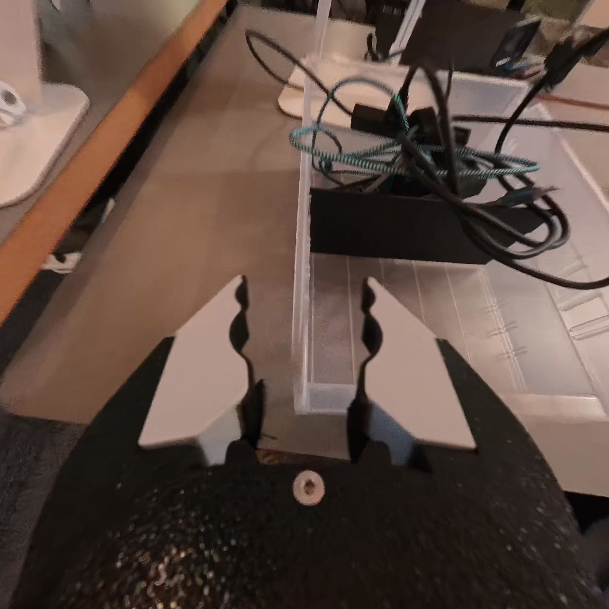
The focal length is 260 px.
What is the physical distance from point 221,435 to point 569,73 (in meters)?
0.84

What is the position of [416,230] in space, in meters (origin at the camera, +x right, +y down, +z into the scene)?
(0.096, -0.064, 0.227)

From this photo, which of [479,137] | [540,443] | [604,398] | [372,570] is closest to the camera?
[372,570]

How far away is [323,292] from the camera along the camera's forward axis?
247 millimetres

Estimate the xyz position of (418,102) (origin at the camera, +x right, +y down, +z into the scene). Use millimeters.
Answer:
(122, -218, 282)

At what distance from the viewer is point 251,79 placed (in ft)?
1.32

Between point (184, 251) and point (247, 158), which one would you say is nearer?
point (184, 251)

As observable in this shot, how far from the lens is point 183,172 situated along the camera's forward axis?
30.4 cm

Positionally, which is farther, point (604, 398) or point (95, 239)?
point (95, 239)

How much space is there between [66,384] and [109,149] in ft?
0.74

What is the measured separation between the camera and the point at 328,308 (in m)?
0.24

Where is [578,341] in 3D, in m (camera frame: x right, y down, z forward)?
(0.197, 0.026, 0.189)

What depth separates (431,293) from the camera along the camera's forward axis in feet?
0.84

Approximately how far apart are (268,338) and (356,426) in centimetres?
9.7

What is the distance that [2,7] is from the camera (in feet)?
0.73

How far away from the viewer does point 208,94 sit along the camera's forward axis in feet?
1.24

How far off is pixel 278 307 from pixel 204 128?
275 millimetres

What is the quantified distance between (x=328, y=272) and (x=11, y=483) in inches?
44.46

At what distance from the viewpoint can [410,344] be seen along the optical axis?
0.291 feet

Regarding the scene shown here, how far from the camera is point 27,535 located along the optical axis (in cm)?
71.4

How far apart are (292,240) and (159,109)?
0.914 ft

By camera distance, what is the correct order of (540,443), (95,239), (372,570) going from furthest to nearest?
(95,239) > (540,443) > (372,570)
